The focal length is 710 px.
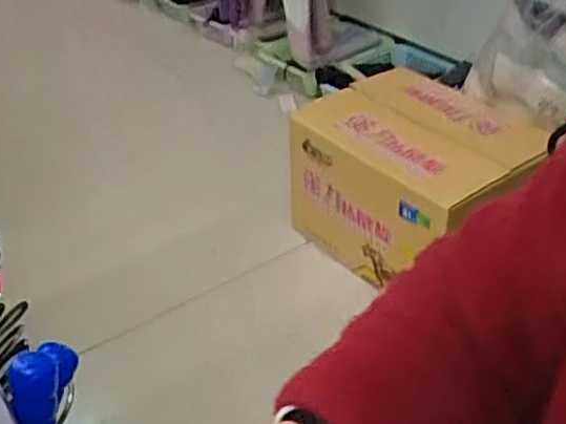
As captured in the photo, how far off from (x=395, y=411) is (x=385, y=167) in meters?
0.913

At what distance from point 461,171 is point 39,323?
2.773ft

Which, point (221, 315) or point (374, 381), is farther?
point (221, 315)

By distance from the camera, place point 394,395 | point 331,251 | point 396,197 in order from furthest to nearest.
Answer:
point 331,251 → point 396,197 → point 394,395

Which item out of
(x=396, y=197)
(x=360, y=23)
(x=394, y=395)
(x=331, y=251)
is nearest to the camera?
(x=394, y=395)

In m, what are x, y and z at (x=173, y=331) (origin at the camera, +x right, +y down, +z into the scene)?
(-0.193, 0.210, 1.256)

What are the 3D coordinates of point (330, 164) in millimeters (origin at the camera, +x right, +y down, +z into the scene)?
(84, -85, 1278)

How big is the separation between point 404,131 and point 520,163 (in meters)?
0.214

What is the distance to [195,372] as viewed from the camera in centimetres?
123.9

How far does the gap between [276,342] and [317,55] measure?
34.63 inches

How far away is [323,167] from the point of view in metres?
1.278

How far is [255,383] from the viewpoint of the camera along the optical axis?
1.244 m

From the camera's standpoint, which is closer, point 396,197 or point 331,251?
point 396,197

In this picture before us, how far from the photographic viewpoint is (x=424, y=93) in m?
1.407

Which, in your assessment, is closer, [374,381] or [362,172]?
[374,381]

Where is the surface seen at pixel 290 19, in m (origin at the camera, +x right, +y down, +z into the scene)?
(0.017, -0.455, 1.688)

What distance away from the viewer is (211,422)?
122.5cm

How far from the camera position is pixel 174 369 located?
4.039ft

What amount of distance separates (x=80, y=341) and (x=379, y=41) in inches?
48.57

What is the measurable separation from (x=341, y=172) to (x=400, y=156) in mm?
107

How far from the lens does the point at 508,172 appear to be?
1195mm

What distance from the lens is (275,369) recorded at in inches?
49.10

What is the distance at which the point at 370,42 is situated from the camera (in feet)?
6.845
